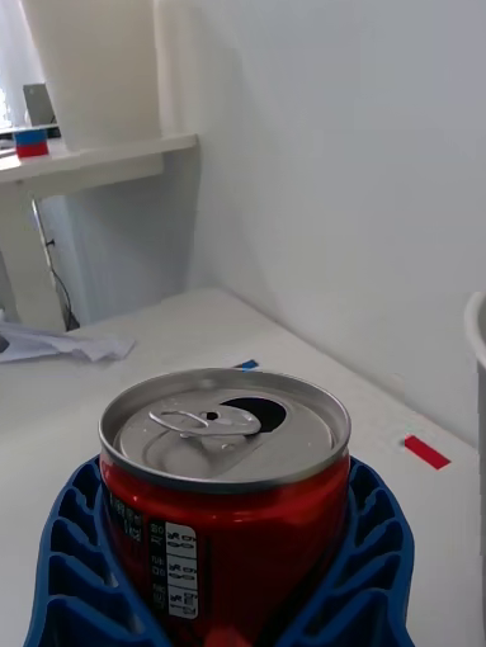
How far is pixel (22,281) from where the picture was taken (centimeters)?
78.3
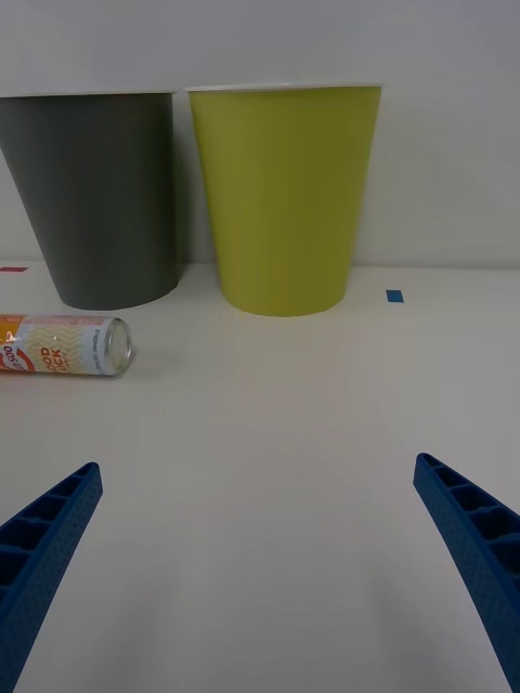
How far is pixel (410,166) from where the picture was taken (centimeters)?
55.1
